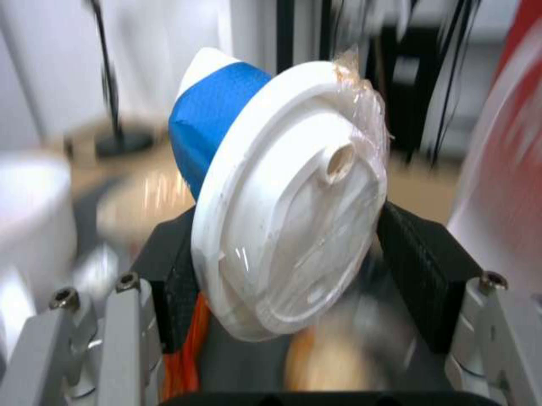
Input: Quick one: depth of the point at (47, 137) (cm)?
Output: 108.3 cm
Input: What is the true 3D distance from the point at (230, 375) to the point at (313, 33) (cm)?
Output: 96.8 cm
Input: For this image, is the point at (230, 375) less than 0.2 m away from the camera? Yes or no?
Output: no
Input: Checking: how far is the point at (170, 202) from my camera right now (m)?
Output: 0.462 m
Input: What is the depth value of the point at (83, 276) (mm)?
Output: 356 mm
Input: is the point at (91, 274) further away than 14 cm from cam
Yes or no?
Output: yes
